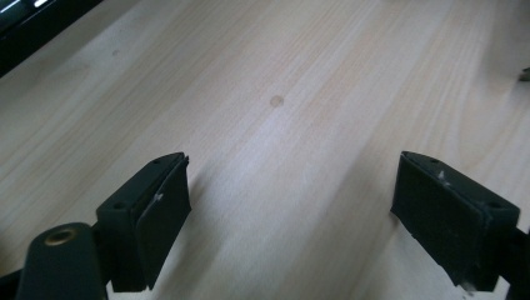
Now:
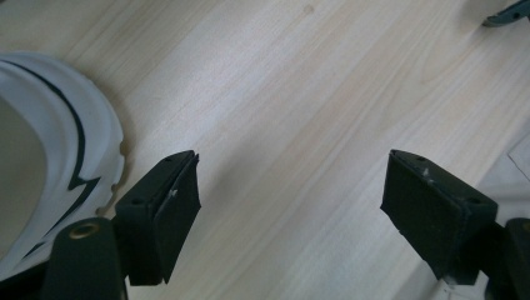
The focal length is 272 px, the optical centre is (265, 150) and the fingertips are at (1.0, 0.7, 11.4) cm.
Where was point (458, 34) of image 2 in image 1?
[492, 96]
